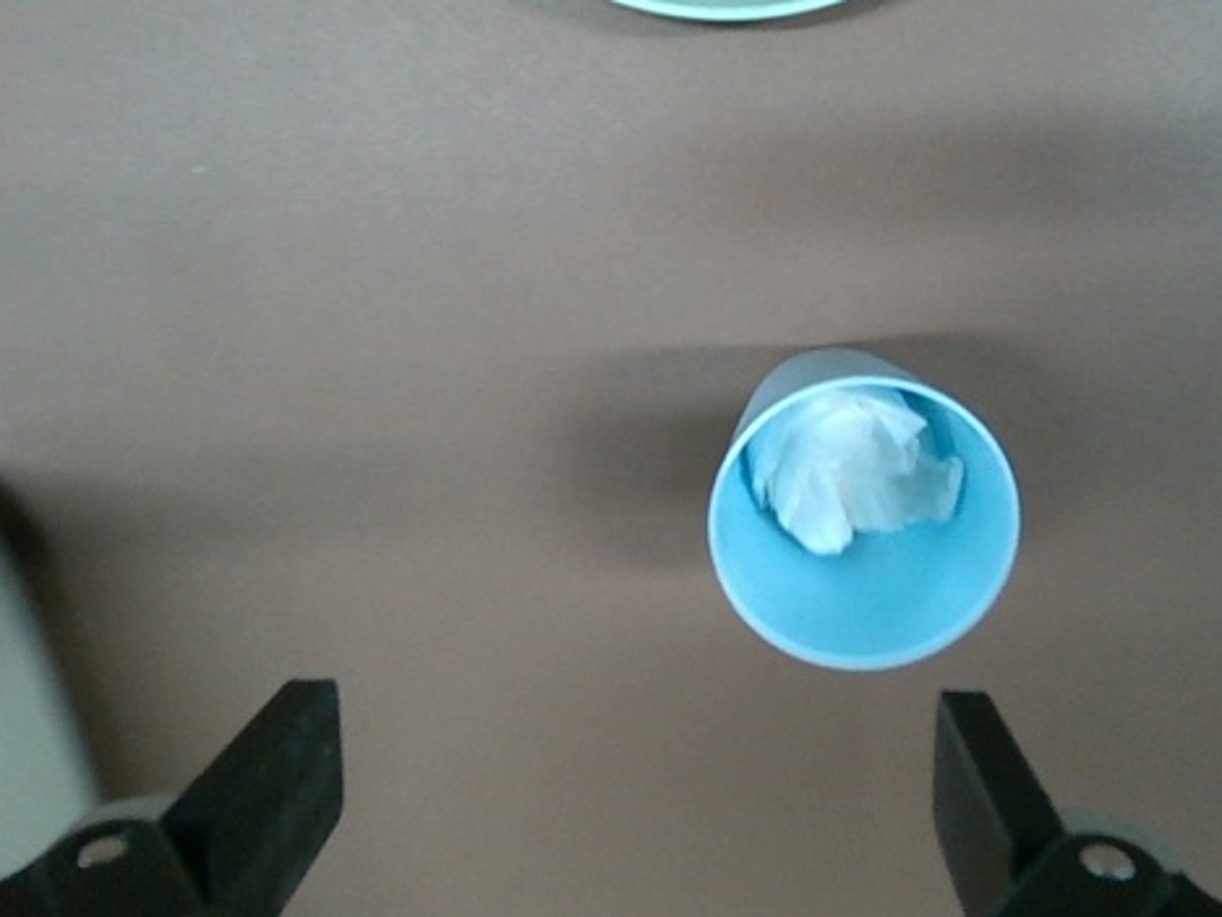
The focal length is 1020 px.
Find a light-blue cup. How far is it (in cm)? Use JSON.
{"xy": [883, 604], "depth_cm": 28.4}
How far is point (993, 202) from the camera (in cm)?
31.3
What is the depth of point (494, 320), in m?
0.325
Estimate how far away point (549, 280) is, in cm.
32.2
